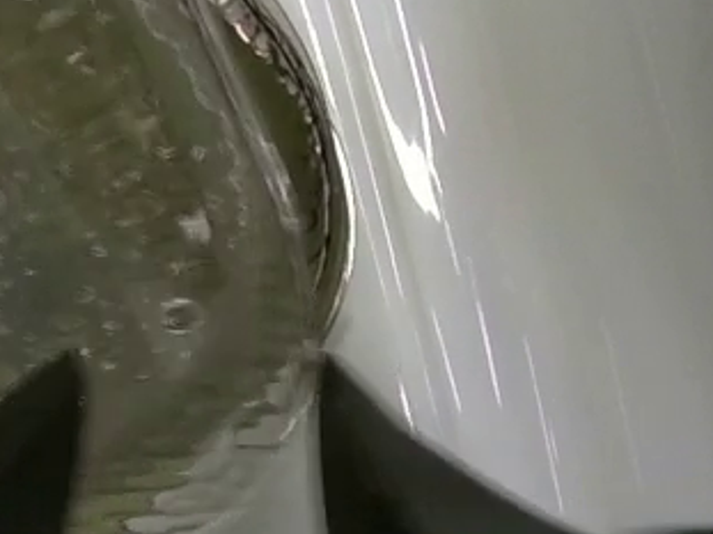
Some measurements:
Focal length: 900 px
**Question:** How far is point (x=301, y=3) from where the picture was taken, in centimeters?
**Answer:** It's about 22.9 cm away.

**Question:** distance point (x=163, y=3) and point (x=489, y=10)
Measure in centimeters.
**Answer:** I'd say 9.5 cm.

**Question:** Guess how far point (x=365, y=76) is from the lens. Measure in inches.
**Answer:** 9.0 in.

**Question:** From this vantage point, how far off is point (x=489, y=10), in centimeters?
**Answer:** It's roughly 23.1 cm from the lens.

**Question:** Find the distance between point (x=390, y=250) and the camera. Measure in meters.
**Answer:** About 0.234 m.

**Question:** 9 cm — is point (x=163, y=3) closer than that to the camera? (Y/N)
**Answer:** N

